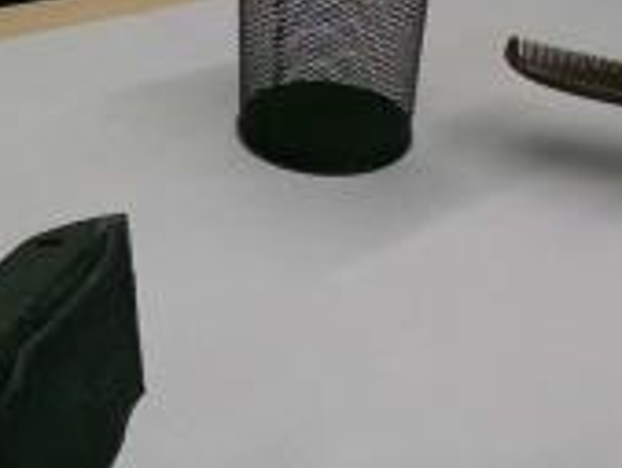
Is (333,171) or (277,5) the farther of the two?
(333,171)

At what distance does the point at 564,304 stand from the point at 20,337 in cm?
24.6

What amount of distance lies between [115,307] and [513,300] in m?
0.218

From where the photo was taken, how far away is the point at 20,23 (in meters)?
0.512

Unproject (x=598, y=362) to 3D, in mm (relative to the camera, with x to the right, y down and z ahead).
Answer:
(98, 44, 263)

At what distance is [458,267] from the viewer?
11.96 inches

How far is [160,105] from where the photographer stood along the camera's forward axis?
15.76 inches

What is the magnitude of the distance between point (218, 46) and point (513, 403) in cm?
29.5

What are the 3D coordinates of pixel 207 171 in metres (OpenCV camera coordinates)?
(-0.043, -0.027, 0.351)

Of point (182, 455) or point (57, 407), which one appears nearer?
point (57, 407)

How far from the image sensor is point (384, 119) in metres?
0.346

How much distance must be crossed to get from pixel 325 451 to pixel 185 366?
0.055m

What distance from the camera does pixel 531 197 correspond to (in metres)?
0.349

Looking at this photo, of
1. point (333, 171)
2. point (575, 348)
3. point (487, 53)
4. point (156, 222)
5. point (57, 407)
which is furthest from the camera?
point (487, 53)

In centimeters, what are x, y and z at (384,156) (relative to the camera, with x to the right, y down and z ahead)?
(3.4, -3.5, 35.9)

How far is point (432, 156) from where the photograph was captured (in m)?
0.373

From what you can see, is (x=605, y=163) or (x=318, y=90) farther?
(x=605, y=163)

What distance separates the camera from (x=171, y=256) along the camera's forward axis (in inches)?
11.83

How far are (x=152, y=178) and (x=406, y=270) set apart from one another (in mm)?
118

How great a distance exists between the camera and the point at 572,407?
9.71 inches

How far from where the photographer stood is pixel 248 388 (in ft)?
0.811

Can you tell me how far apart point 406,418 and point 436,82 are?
0.249m

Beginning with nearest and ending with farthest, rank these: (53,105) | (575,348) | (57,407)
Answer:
(57,407) → (575,348) → (53,105)
